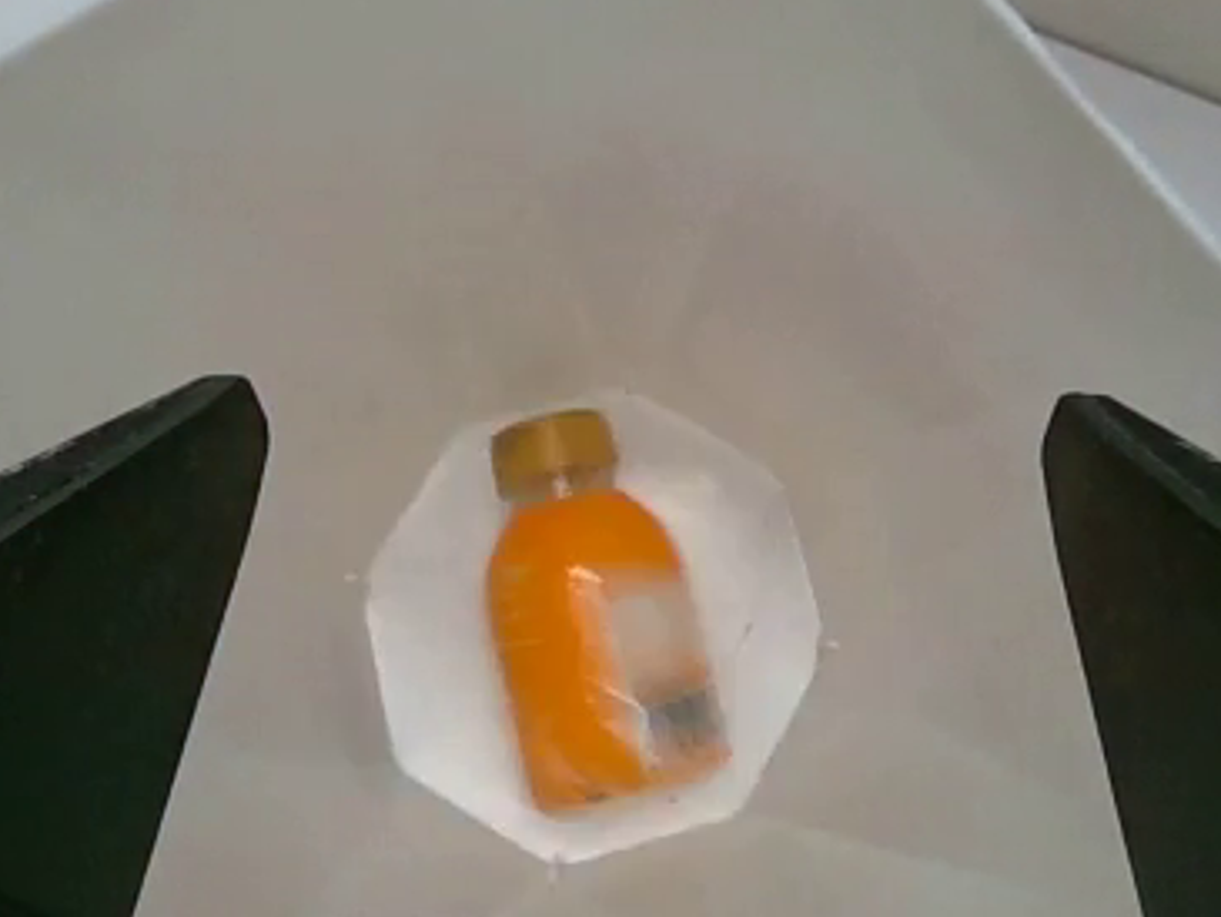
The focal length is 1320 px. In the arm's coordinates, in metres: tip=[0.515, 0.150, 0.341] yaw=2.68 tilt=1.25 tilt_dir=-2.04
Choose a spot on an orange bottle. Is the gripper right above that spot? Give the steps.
Orange bottle: pixel (597, 630)
Where the gripper would land: (641, 656)
Offset right in the image ≈ -0.014 m
Offset up in the image ≈ 0.008 m
Image right, in the arm's axes = (cos(yaw), sin(yaw)) = (cos(2.68), sin(2.68)) = (-0.895, 0.445)
Image up, in the arm's axes = (-sin(yaw), cos(yaw)) = (-0.445, -0.895)
Move = offset right × image right + offset up × image up = -0.014 × (-0.895, 0.445) + 0.008 × (-0.445, -0.895) = (0.009, -0.013) m
New position = tip + move = (0.515, 0.150) + (0.009, -0.013) = (0.524, 0.137) m
Distance to move = √(0.009² + (-0.013)²) = 0.016 m
Lined up (within 0.02 m)? 0.016 < 0.02, so yes
